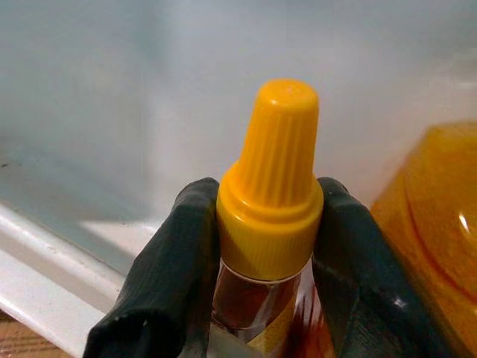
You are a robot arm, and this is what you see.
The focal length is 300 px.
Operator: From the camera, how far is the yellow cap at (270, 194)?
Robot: 2.7 inches.
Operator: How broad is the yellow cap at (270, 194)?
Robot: 0.9 inches.
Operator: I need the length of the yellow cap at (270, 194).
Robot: 1.9 inches.
